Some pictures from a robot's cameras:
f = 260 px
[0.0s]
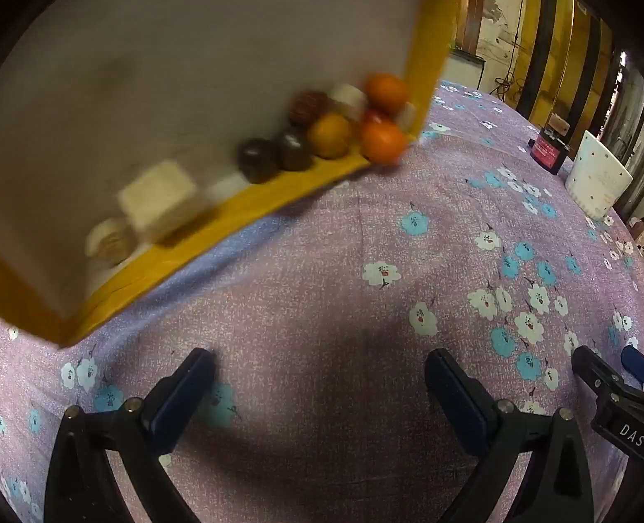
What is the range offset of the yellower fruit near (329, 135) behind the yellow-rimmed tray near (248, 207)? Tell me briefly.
2.2 centimeters.
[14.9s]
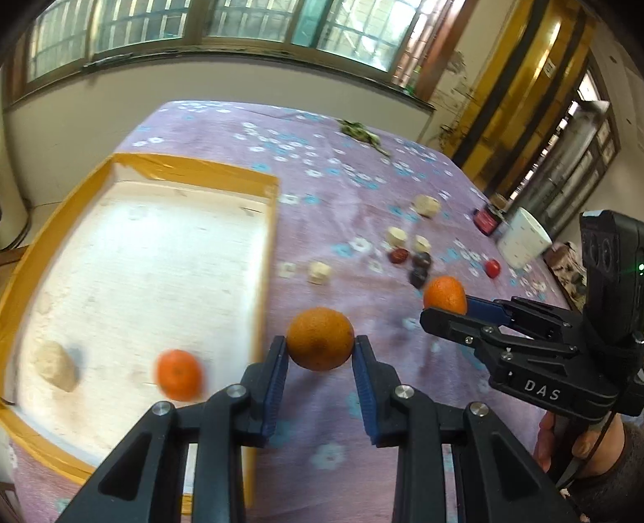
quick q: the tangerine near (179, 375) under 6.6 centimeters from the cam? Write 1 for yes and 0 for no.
0
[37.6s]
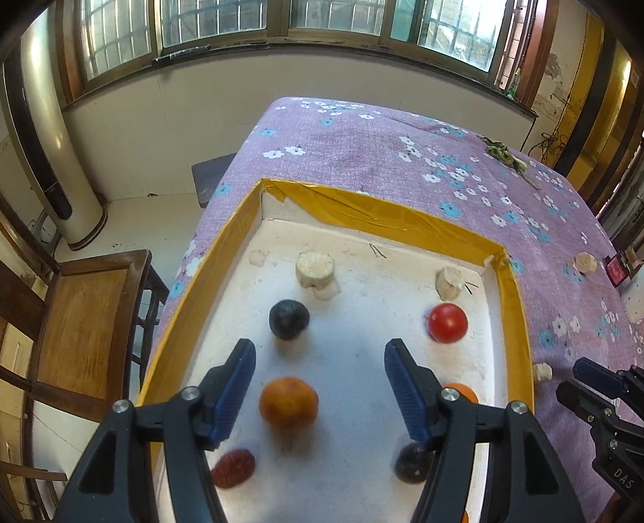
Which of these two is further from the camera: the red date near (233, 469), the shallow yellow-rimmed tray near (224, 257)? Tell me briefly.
The shallow yellow-rimmed tray, I'd say.
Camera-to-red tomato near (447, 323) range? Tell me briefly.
The camera is 15.5 centimeters from the red tomato near (447, 323).
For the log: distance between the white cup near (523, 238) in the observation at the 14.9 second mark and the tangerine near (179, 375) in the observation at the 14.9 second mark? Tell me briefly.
Best guess: 55.9 centimeters.
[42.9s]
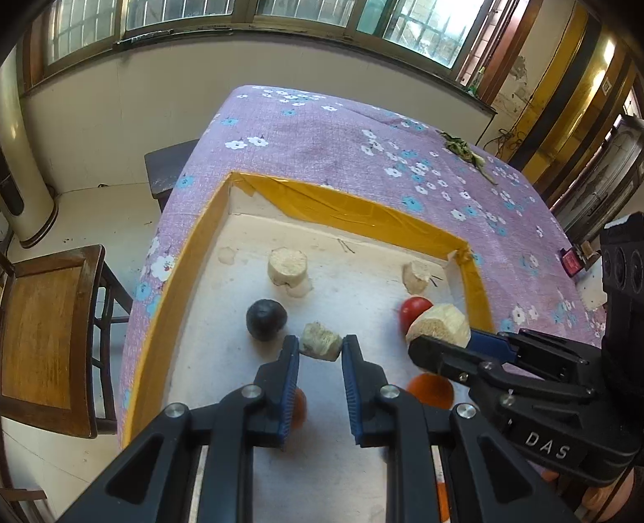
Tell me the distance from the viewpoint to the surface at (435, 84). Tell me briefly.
I'd estimate 93.8 centimeters.
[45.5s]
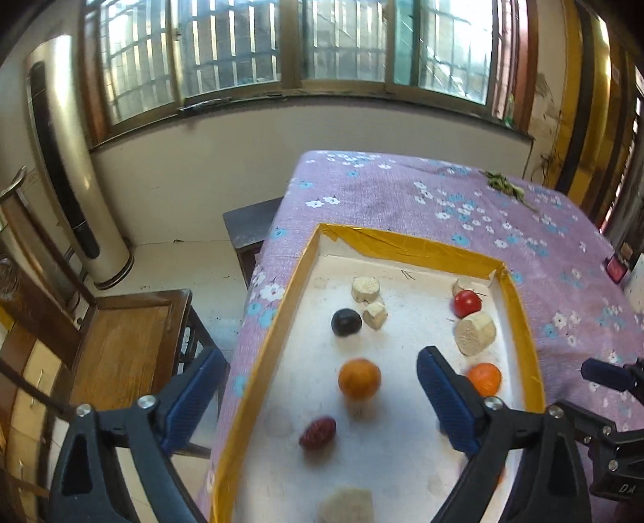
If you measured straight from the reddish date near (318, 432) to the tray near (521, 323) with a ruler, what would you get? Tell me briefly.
Somewhere around 21.3 centimeters.
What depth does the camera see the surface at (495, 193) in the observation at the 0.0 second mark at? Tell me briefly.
Roughly 19.0 centimeters from the viewpoint.
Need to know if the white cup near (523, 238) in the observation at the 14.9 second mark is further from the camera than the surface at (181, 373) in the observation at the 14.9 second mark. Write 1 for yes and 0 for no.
1
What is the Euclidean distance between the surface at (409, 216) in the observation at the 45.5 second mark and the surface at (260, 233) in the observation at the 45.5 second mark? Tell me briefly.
I get 55.4 centimeters.
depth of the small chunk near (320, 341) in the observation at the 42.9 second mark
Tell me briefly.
That's 10.9 centimeters.
